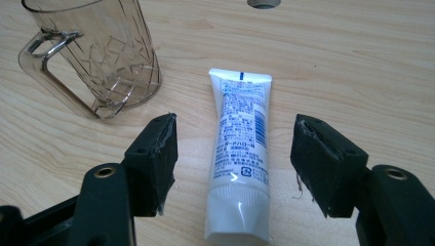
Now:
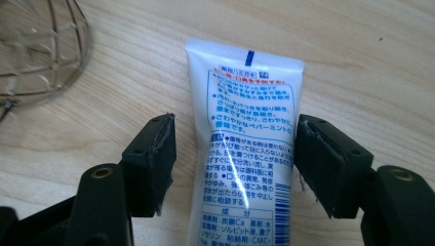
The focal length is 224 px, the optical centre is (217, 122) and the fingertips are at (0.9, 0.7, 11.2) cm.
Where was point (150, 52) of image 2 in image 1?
[191, 82]
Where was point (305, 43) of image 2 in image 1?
[272, 71]
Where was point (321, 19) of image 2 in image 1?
[280, 61]
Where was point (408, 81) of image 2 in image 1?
[335, 82]
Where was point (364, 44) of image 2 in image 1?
[306, 69]
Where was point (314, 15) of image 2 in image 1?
[276, 60]
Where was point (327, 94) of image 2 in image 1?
[287, 91]
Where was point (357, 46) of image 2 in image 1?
[302, 70]
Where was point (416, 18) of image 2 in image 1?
[333, 56]
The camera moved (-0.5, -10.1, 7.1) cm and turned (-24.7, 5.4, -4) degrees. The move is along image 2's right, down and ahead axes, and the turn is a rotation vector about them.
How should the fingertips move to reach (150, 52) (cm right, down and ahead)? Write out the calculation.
Match in image 1: (191, 82)
Lens distortion: small
With the camera's turn undone = (191, 82) rotated by (24.7, -5.4, 4) degrees = (169, -39)
Parallax in y = -39 - 52 = -91 px
Pixels from centre = -39 - 122 = -161 px
Depth = (focal length × move down - pixels from centre × move ahead) / parallax = (224 × (-10.1) - (-161) × 7.1) / (-91) = (-2262.4 - (-1143.1)) / (-91) = -1119.3 / (-91) = 12.3 cm
Right of the camera = (x - centre x) × depth / focal length = (150 - 217) × 12.3 / 224 = -3.7 cm
Down from the camera = (y - centre y) × depth / focal length = (52 - 122) × 12.3 / 224 = -3.8 cm
From the fingertips = (right, down, depth) - fingertips = (-3.7, -3.8, 12.3) - (0.9, 0.7, 11.2) = (-4.6, -4.5, 1.1) cm
Between the fingers? no
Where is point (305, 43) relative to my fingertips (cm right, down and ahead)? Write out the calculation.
Match in image 1: (272, 71)
Lens distortion: small
With the camera's turn undone = (272, 71) rotated by (24.7, -5.4, 4) degrees = (267, -43)
Parallax in y = -43 - 43 = -86 px
Pixels from centre = -43 - 122 = -165 px
Depth = (focal length × move down - pixels from centre × move ahead) / parallax = (224 × (-10.1) - (-165) × 7.1) / (-86) = (-2262.4 - (-1171.5)) / (-86) = -1090.9 / (-86) = 12.7 cm
Right of the camera = (x - centre x) × depth / focal length = (305 - 217) × 12.7 / 224 = 5.0 cm
Down from the camera = (y - centre y) × depth / focal length = (43 - 122) × 12.7 / 224 = -4.5 cm
From the fingertips = (right, down, depth) - fingertips = (5.0, -4.5, 12.7) - (0.9, 0.7, 11.2) = (4.1, -5.2, 1.5) cm
Between the fingers? no
